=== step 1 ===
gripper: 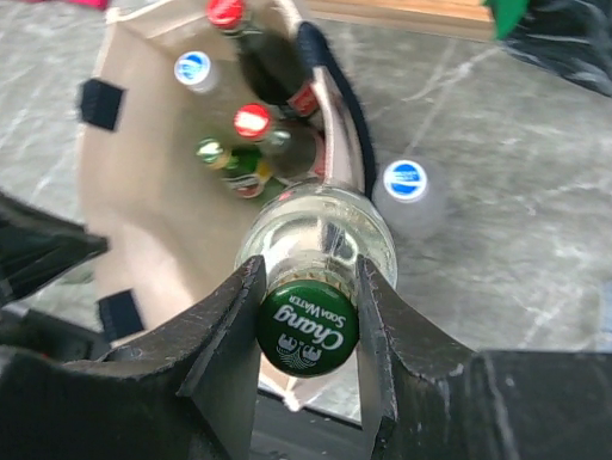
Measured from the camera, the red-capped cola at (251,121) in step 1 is 13.5 in away.
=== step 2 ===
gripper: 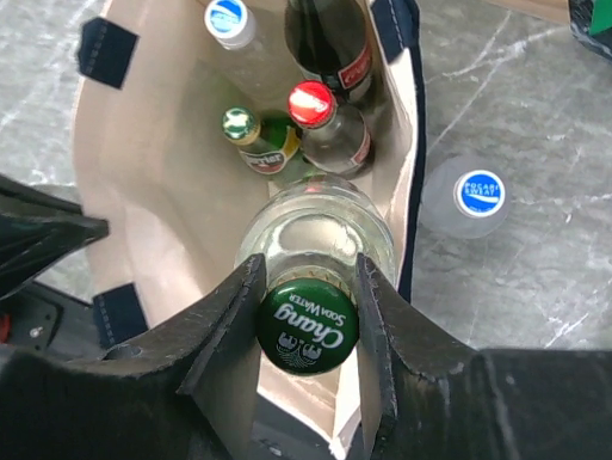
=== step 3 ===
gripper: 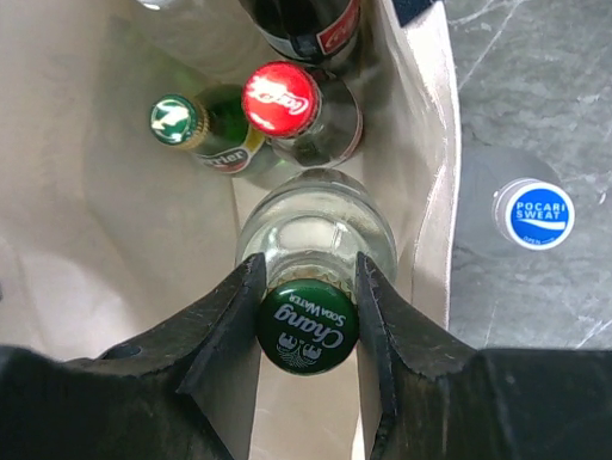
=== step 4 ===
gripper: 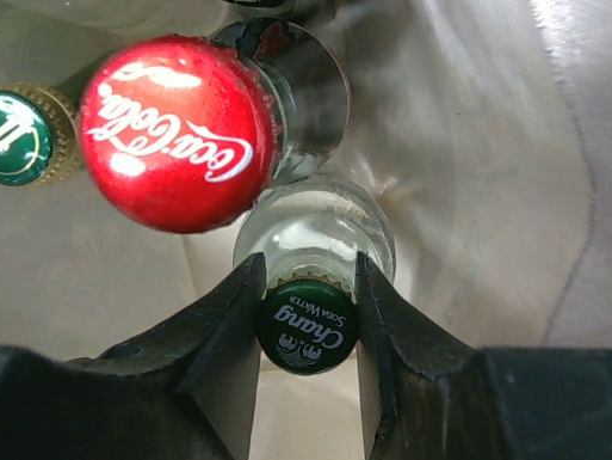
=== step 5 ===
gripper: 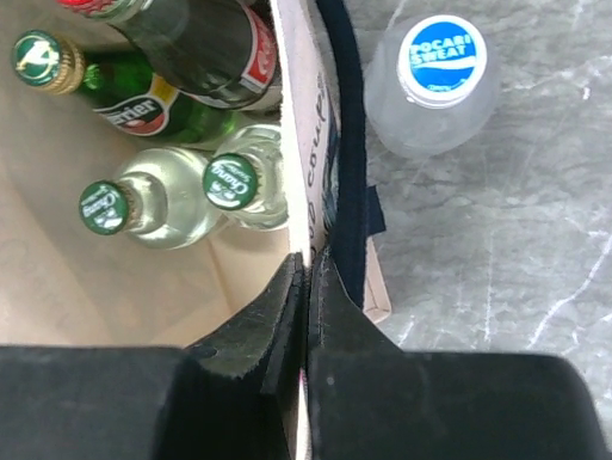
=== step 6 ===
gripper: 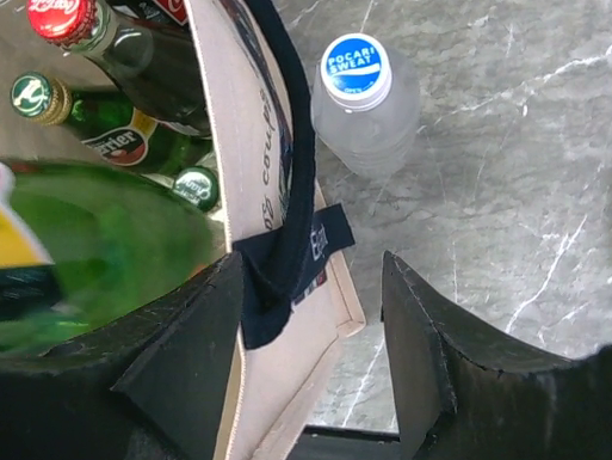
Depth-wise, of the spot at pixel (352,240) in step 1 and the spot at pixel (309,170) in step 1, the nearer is the spot at pixel (352,240) in step 1.
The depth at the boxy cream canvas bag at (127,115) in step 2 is 13.0 in.
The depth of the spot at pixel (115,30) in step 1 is 14.8 in.
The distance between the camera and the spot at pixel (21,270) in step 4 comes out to 8.8 in.
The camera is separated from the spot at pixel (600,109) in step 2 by 18.2 in.
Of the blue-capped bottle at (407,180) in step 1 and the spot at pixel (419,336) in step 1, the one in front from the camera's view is the spot at pixel (419,336) in step 1.
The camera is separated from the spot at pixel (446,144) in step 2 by 19.4 in.
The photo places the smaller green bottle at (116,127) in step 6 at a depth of 11.9 in.
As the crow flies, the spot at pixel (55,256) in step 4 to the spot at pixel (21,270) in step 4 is 0.8 in.
